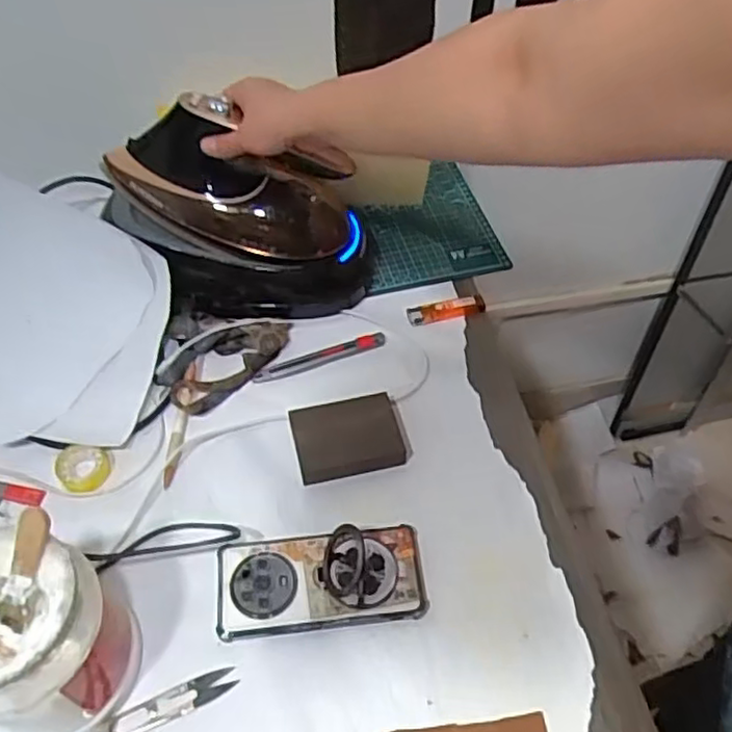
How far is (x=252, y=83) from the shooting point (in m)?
0.685

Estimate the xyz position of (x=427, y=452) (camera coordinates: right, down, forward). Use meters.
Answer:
(0.062, 0.086, 0.691)

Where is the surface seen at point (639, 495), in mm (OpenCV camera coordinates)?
(618, 292, 1565)

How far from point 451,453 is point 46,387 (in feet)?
1.652

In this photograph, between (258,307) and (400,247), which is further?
(400,247)

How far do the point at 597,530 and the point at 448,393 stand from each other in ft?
3.059

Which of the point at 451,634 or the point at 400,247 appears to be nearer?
the point at 451,634

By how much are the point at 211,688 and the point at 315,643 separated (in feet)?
0.288

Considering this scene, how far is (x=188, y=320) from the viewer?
77.3 centimetres

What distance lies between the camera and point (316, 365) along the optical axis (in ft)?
2.493

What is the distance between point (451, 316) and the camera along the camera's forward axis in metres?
0.808

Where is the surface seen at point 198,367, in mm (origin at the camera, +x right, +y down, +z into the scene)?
(-185, 2, 764)

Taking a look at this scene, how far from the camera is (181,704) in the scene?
1.777 ft

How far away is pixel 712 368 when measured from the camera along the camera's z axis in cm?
149.0

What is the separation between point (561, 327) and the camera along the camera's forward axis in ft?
4.727

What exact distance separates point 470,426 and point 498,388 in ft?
2.845

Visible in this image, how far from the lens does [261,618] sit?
0.575 m

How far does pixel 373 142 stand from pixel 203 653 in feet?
1.438

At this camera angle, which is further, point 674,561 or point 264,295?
point 674,561

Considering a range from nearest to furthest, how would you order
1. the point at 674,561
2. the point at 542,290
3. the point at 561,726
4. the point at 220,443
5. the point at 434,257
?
the point at 561,726
the point at 220,443
the point at 434,257
the point at 542,290
the point at 674,561

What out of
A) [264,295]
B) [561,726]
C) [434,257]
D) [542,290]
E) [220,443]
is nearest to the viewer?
[561,726]

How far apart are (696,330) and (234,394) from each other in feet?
3.477

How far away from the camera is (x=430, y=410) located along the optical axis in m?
0.725
